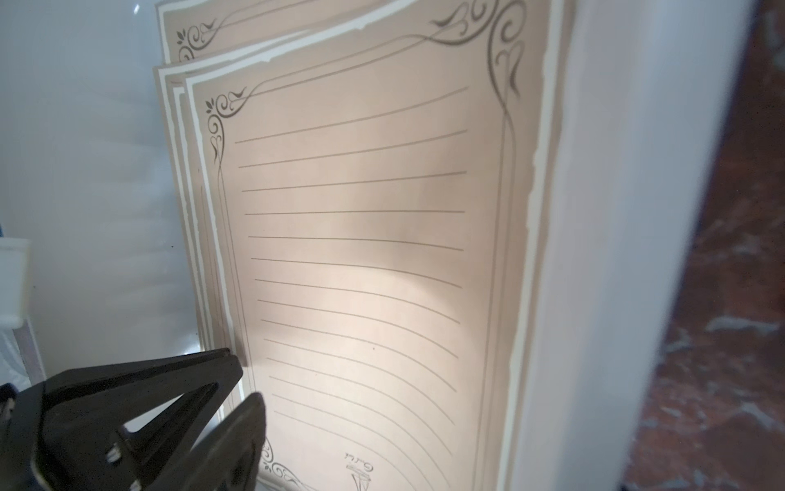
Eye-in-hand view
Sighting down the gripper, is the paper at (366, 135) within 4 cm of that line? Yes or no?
No.

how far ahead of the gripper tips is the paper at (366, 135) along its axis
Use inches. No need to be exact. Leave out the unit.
2

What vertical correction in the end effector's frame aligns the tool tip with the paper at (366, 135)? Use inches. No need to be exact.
up by 3

